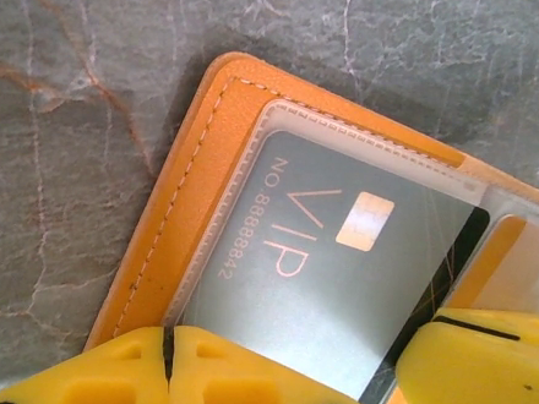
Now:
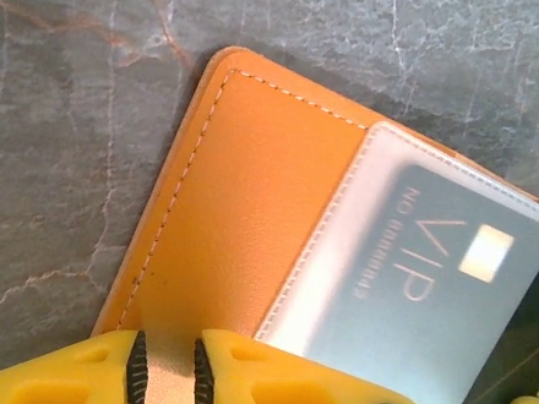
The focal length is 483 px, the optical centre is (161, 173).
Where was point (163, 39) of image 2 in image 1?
[87, 81]
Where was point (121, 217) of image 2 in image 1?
[60, 257]
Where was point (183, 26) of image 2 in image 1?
[108, 66]
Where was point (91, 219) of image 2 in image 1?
[27, 262]
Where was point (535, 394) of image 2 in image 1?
moved
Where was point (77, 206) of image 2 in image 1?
[11, 250]
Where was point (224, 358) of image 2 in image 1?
moved
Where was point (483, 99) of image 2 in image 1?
[453, 115]
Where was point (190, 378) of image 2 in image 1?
out of view
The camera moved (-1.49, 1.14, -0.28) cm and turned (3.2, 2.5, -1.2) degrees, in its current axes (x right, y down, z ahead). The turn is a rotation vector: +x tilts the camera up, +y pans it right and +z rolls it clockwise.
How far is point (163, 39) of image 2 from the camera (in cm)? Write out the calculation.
In image 1: (87, 81)
Lens distortion: small
Corrected for the turn = (87, 81) rotated by (-3.2, -2.5, 1.2) degrees = (68, 106)
Disparity in x = 68 - 163 = -95 px
Pixels from centre = 68 - 161 = -93 px
Depth = (focal length · move right - pixels from centre · move ahead) / disparity = (483 · (-1.49) - (-93) · (-0.28)) / (-95) = (-719.67 - 26.04) / (-95) = -745.71 / (-95) = 7.8 cm
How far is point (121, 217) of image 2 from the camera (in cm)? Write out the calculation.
In image 1: (60, 257)
Lens distortion: small
Corrected for the turn = (60, 257) rotated by (-3.2, -2.5, 1.2) degrees = (34, 284)
Disparity in x = 34 - 121 = -87 px
Pixels from centre = 34 - 161 = -127 px
Depth = (focal length · move right - pixels from centre · move ahead) / disparity = (483 · (-1.49) - (-127) · (-0.28)) / (-87) = (-719.67 - 35.56) / (-87) = -755.23 / (-87) = 8.7 cm
